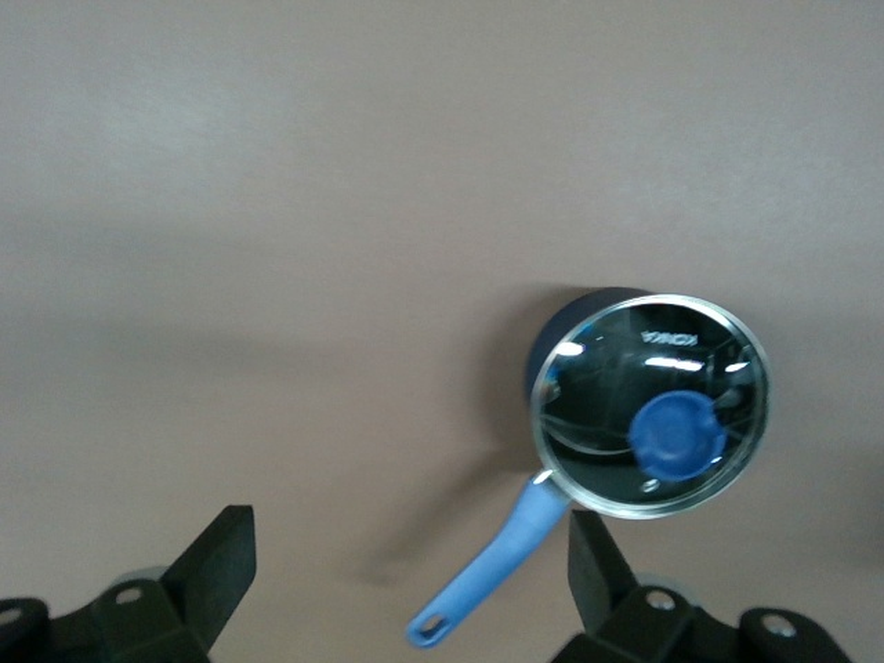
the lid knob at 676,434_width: 6 cm
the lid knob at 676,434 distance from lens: 34 cm
